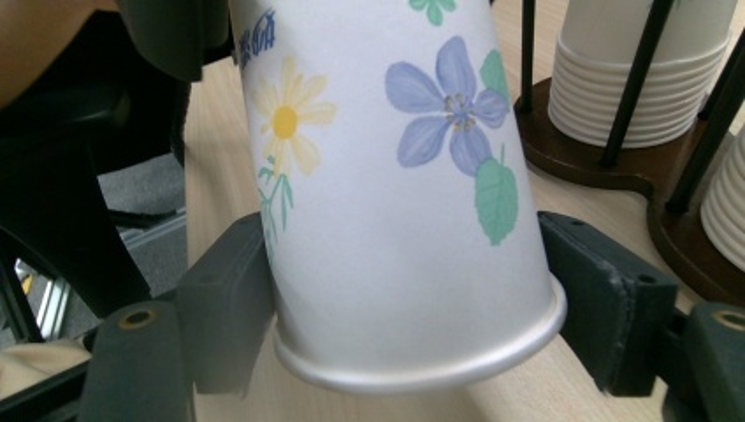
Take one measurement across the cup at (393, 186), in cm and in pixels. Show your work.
Real size ≈ 4.4 cm
Endpoints: (261, 204), (526, 168)
Size in pixels = √((526 − 261)² + (204 − 168)²) = 267 px
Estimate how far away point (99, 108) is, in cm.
31.8
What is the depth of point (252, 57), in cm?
6.2
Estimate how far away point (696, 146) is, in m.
0.14
